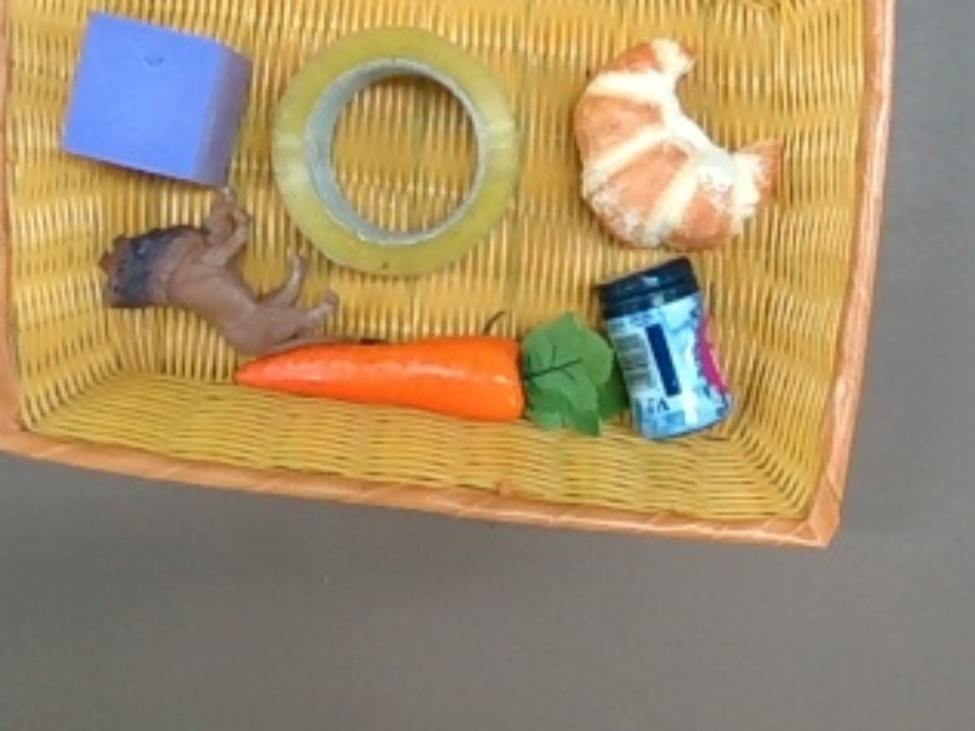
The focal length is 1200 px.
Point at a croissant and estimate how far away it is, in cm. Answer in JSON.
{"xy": [661, 186], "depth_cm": 54.2}
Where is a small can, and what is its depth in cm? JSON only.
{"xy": [655, 309], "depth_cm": 55.2}
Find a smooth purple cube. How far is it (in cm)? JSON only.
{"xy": [161, 94], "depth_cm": 51.7}
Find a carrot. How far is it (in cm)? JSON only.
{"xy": [464, 371], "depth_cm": 56.4}
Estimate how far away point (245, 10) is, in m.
0.569
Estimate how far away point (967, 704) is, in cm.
62.1
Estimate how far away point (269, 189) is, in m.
0.584
